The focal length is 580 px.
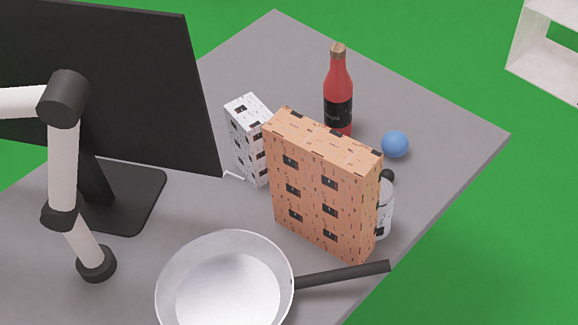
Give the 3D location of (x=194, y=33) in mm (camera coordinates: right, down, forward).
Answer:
(-429, -590, 2677)

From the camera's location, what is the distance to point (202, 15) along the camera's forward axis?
9.054ft

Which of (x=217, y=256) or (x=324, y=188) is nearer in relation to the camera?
(x=324, y=188)

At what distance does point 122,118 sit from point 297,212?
34.4 centimetres

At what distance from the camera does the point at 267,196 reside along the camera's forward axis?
1.177 meters

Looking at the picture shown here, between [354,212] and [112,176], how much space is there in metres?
0.561

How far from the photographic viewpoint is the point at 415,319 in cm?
172.6

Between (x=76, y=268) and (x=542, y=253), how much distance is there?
1423 millimetres

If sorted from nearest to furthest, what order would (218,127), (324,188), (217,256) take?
1. (324,188)
2. (217,256)
3. (218,127)

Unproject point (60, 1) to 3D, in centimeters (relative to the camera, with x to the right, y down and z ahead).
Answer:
(-31.6, -22.3, 81.4)

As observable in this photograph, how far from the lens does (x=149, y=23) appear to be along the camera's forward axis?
2.615 feet

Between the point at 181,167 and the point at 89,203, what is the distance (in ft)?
0.862

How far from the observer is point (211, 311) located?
1018 millimetres

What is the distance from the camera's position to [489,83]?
2346mm

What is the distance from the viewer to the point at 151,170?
4.029 feet

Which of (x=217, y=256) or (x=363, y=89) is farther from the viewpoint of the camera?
(x=363, y=89)

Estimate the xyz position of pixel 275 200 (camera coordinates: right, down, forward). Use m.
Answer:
(-0.025, 0.071, 1.075)

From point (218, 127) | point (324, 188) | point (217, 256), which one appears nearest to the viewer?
point (324, 188)

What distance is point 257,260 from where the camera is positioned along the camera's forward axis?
1.078 meters

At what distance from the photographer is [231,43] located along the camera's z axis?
1.497 meters

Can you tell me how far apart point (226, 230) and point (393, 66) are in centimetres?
156.8

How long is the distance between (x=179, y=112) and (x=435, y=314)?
1144 millimetres
